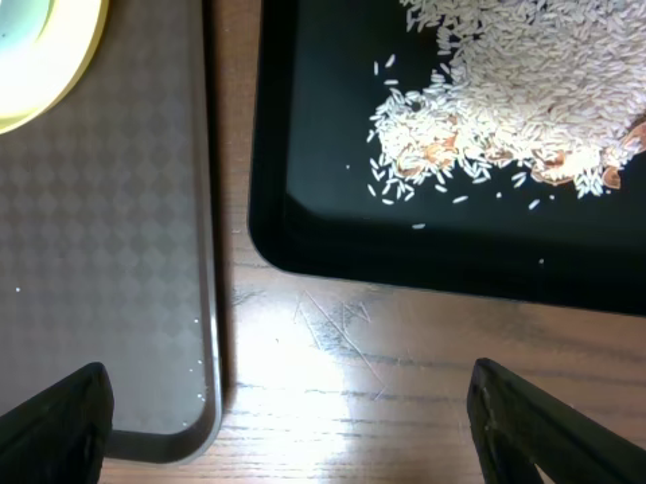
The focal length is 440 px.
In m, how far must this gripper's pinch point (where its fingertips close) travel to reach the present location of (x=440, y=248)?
0.17

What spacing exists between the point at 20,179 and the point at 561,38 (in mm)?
309

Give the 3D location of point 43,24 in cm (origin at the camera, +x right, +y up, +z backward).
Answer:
(-15.8, 12.3, -23.1)

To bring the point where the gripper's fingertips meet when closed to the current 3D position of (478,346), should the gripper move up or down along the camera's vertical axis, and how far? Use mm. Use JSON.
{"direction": "down", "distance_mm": 24}

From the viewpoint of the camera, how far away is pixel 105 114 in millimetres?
244

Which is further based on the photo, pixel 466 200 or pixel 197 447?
pixel 197 447

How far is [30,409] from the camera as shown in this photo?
67mm

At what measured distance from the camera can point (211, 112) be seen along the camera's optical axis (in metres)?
0.24

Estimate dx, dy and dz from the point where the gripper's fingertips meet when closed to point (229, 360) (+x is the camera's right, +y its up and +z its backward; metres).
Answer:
(-0.049, -0.040, -0.173)

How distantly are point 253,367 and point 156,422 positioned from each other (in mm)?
80

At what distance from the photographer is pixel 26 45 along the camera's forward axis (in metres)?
0.23

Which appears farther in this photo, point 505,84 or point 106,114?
point 106,114

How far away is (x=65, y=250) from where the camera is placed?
0.859 ft

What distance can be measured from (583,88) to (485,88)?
4.3cm

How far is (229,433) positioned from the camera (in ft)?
0.91

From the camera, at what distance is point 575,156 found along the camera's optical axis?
223mm

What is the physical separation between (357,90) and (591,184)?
12.5 cm

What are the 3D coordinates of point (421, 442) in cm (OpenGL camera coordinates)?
(5.8, -12.0, -26.6)

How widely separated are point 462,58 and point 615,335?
166mm

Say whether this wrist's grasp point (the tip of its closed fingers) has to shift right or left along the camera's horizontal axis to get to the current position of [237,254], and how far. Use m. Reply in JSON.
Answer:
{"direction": "left", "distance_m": 0.041}

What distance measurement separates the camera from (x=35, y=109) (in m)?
0.24

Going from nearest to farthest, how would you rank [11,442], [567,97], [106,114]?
[11,442], [567,97], [106,114]

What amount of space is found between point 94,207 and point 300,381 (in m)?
0.17

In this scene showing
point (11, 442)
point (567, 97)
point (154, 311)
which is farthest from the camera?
point (154, 311)

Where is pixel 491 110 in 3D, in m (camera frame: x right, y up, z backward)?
(0.083, 0.065, -0.224)

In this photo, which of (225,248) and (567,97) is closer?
(567,97)

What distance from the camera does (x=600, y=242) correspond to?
0.23 metres
